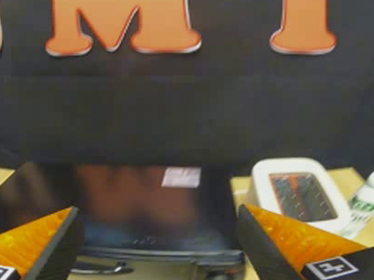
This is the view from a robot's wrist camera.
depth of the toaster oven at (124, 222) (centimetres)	39.8
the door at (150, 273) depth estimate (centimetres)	35.7
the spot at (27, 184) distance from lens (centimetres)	47.6
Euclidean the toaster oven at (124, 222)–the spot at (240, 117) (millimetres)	449
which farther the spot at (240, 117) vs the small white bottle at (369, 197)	spot at (240, 117)
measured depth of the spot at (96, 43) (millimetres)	651
